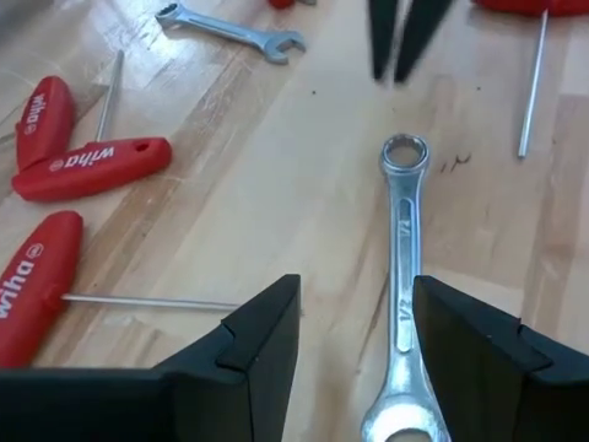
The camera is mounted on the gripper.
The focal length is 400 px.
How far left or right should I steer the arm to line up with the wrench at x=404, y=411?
right: 1.6 centimetres

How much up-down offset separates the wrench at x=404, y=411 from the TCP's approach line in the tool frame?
down: 4.1 centimetres

